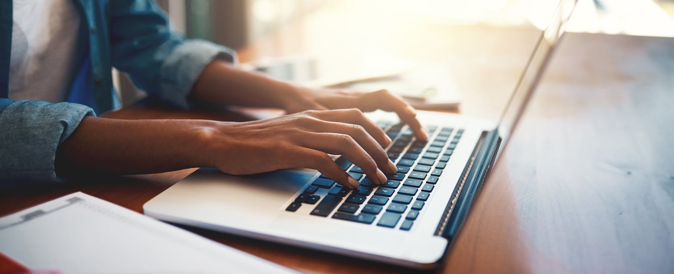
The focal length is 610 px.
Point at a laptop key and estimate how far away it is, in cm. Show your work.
Position in the image: (355, 217)
Edges: (332, 215), (374, 218)
Span in pixels = sqrt((374 - 332)^2 + (218 - 215)^2) = 42 px
Real span: about 3.4 cm
Depth = focal length * real span / span in pixels = 610 * 3.4 / 42 = 49.4 cm
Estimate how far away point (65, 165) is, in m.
0.581
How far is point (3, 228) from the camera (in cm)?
46.9
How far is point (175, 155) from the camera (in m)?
0.587
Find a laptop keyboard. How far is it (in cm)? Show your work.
Position in the image: (395, 189)
Edges: (287, 210), (462, 133)
Span in pixels = sqrt((462 - 287)^2 + (210 - 133)^2) = 191 px
Real span: about 17.3 cm
Depth = focal length * real span / span in pixels = 610 * 17.3 / 191 = 55.3 cm
